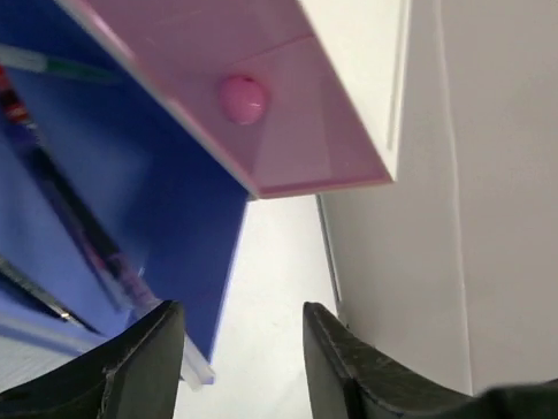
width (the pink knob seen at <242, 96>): 2 cm
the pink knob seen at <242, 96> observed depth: 18 cm
